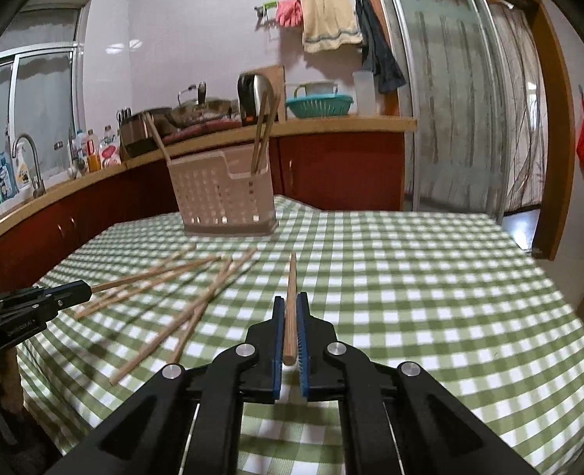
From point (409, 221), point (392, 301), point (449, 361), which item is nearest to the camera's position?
point (449, 361)

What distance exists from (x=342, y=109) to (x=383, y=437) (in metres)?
1.03

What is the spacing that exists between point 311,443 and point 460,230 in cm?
39.2

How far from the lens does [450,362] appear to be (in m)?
0.14

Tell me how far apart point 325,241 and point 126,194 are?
973mm

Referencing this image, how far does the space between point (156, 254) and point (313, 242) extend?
0.903 feet

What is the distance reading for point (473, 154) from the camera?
1.14 meters

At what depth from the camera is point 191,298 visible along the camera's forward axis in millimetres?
260

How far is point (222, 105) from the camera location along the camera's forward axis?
3.062ft

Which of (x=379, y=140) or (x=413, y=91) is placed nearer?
(x=379, y=140)

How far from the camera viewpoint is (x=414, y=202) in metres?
1.37

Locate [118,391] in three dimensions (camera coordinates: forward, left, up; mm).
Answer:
(135, 154, -136)

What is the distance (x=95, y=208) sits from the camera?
71.4 cm

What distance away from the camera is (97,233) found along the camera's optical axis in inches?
28.53

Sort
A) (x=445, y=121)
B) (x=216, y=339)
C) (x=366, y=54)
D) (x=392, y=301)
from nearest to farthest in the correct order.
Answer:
1. (x=216, y=339)
2. (x=392, y=301)
3. (x=366, y=54)
4. (x=445, y=121)

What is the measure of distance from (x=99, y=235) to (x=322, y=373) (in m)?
0.74

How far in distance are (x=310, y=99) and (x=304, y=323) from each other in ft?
3.07

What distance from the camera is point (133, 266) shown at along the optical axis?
13.59 inches

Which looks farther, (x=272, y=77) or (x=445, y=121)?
(x=445, y=121)

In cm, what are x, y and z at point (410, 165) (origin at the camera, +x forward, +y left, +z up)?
(128.0, -72.2, 44.3)

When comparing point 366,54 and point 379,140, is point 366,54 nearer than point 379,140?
No

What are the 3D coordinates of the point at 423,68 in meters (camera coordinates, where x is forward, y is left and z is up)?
(1.015, -0.806, 1.035)

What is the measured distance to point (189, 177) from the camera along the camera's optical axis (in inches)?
14.60
